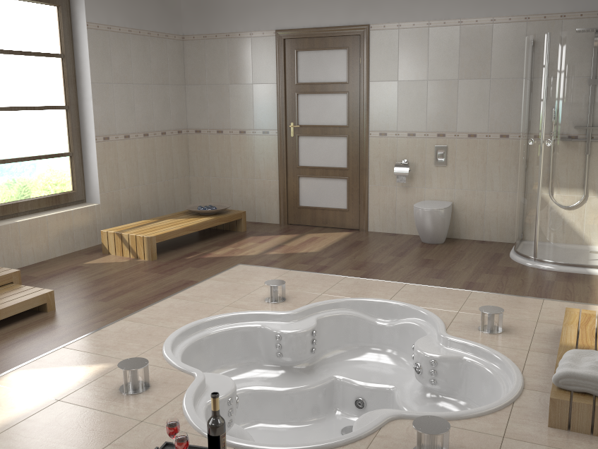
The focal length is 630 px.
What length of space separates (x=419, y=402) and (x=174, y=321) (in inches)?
64.1

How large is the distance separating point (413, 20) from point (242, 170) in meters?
2.53

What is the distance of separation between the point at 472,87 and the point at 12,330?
14.6 feet

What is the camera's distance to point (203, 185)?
24.7 ft

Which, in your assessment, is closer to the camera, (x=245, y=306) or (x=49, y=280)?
(x=245, y=306)

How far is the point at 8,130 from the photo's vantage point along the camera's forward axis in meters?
5.48

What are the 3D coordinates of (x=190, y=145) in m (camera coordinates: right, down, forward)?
(-1.30, -0.95, 7.50)

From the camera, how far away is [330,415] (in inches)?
161

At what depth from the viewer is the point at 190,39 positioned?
23.7ft

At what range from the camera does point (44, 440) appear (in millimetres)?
2692

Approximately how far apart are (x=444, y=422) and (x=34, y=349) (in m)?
2.41

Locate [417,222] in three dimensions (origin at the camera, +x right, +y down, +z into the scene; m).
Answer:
(1.14, -0.02, 5.99)

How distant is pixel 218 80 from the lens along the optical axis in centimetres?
717

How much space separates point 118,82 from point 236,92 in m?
1.33

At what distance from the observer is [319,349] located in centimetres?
431

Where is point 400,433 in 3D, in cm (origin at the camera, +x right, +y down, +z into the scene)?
(44, 90, 268)

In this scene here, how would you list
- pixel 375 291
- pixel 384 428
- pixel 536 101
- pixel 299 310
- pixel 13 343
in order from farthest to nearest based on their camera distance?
pixel 536 101 > pixel 375 291 > pixel 299 310 > pixel 13 343 > pixel 384 428

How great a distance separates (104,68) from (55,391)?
154 inches

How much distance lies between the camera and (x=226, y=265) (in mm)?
5441

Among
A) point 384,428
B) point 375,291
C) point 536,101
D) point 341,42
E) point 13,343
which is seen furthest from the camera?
point 341,42

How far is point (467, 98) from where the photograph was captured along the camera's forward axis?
6.00m

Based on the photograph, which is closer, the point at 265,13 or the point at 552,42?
the point at 552,42

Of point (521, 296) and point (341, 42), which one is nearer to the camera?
point (521, 296)
